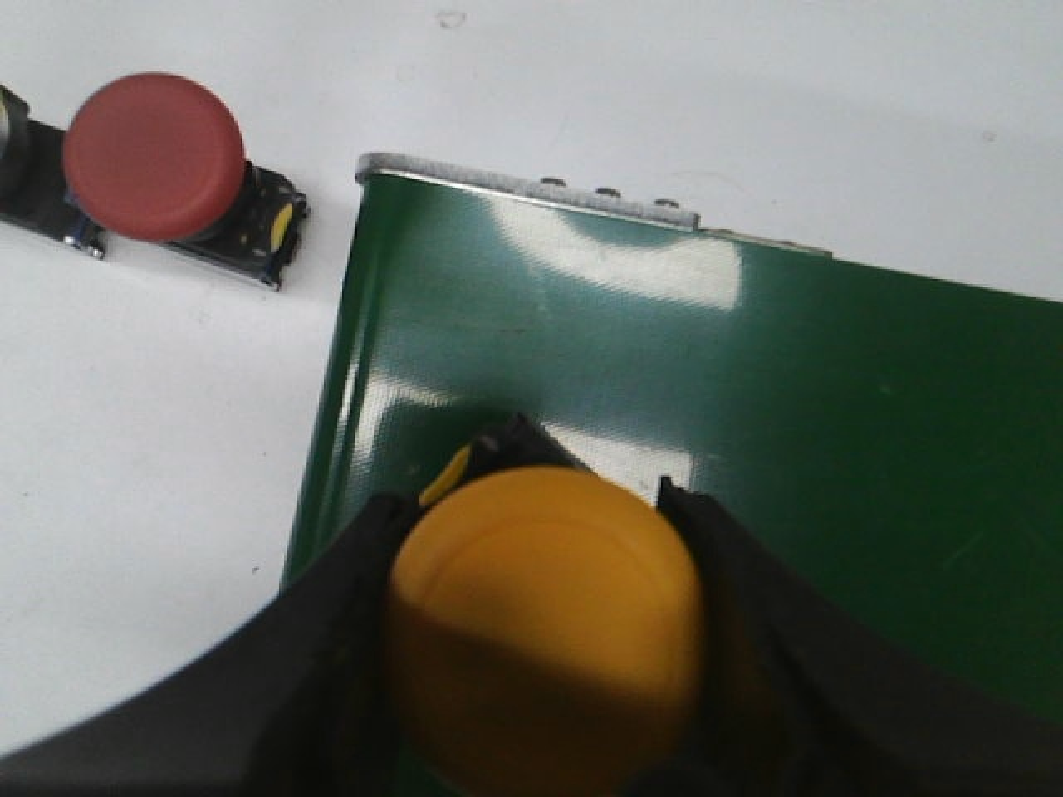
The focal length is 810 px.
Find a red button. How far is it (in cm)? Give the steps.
Pixel: (153, 148)
Endpoints: (154, 73), (154, 239)
Apparent size = 239 - 73 = 166 px
Actual size ≈ 3.7 cm
Depth = focal length * actual size / apparent size = 810 * 3.7 / 166 = 18.1 cm
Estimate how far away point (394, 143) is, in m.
0.261
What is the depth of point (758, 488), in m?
0.187
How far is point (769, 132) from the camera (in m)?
0.270
